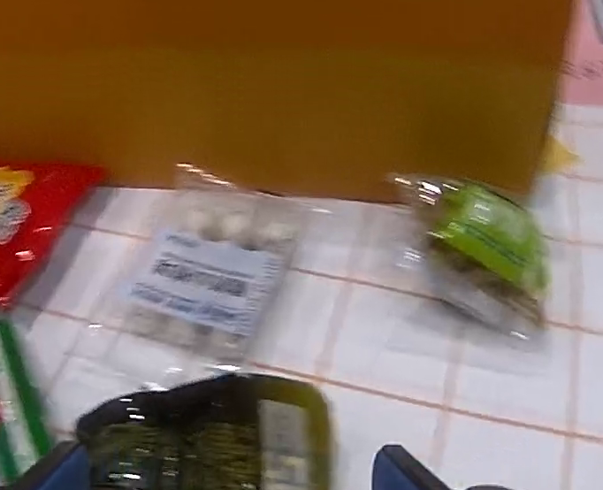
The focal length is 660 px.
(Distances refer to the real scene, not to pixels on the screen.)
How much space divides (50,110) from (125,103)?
37 mm

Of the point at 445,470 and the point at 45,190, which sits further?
the point at 45,190

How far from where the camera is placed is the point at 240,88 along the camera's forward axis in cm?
26.8

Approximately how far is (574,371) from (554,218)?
0.086 meters

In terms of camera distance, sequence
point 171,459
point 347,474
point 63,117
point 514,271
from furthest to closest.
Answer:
point 63,117 → point 514,271 → point 347,474 → point 171,459

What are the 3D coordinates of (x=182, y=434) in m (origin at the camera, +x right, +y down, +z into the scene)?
(-0.035, 0.057, 0.192)

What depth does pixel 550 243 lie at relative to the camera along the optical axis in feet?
0.947

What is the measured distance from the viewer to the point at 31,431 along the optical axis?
201 millimetres

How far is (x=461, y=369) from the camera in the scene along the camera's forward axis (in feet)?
0.803

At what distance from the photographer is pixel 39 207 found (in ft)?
0.915

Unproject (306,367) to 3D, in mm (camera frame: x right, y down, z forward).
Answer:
(2, 45, 245)

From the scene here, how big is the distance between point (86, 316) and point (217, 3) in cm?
13.5

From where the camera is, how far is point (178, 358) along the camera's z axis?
246mm

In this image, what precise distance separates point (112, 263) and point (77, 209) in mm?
30

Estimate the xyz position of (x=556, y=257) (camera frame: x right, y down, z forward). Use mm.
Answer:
(115, 4, 283)

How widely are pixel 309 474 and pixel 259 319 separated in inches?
2.68

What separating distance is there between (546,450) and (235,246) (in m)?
0.144

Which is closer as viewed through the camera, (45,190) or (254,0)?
(254,0)

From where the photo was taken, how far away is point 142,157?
11.86 inches

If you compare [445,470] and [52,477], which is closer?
[52,477]

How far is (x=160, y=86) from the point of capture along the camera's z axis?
27.0 cm

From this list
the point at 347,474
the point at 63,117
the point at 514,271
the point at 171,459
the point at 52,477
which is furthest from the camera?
the point at 63,117

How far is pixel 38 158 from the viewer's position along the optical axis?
1.005ft
